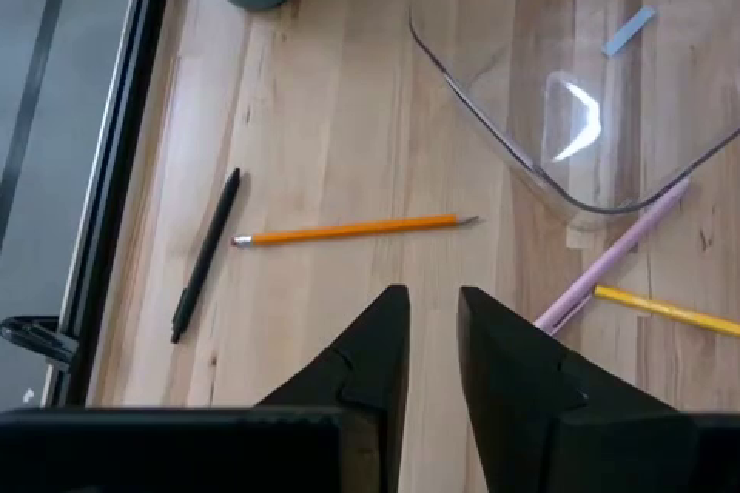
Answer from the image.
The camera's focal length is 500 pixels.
(1) How should the pink stick at pixel (561, 311) be displaced, using the camera's left/right, up/down and forward/back directions, so that it sits where the orange pencil at pixel (444, 221) is?
Solution: 7.3 cm left, 5.9 cm up, 3.0 cm forward
(2) In comparison with the pink stick at pixel (561, 311), is the black pen at pixel (191, 295) positioned left or right in the photo?
Solution: Left
(3) Approaching the yellow pencil at pixel (677, 313): gripper down or up in the image?
Solution: Down
(4) answer left or right: which way must the yellow pencil at pixel (677, 313) move to be horizontally centred in the image?
Solution: Left
(5) Toward the black pen at pixel (191, 295) in the image: is the orange pencil at pixel (444, 221) moved up or down?
Solution: Down
